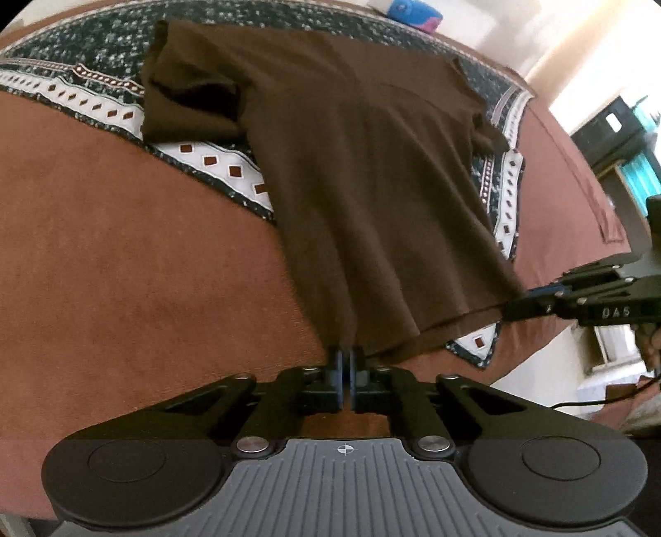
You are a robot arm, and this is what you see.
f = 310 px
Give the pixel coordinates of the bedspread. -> (x=124, y=269)
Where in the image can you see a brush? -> No brush in view, so I can't say.
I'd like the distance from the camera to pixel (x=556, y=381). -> Pixel (x=556, y=381) sits about 115.3 cm away.
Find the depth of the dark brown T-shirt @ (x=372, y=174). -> Somewhere near 19.5 cm.
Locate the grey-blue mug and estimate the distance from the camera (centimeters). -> I don't see any grey-blue mug in this image.
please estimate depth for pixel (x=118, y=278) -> Estimated at 13.2 cm.
